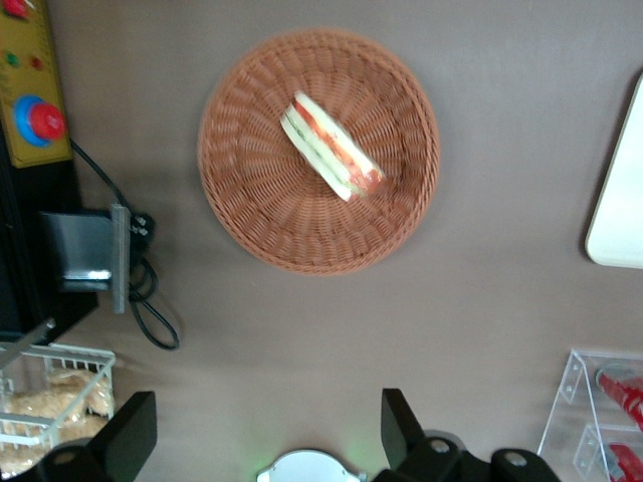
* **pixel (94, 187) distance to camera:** 557 mm
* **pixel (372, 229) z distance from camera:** 524 mm
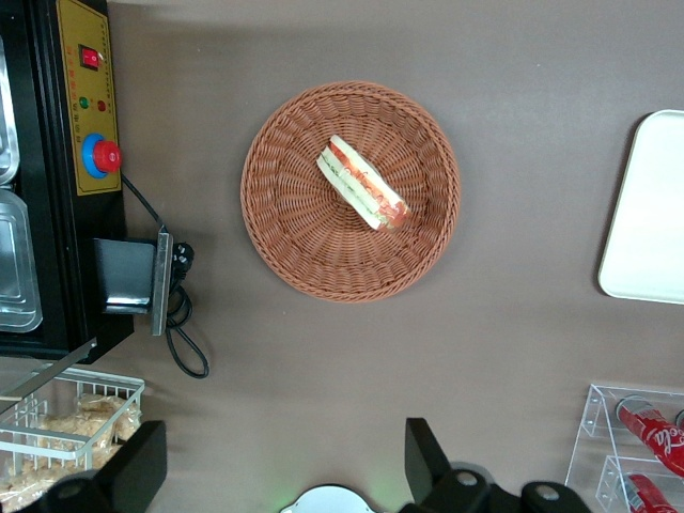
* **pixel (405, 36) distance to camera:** 557 mm
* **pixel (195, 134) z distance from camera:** 601 mm
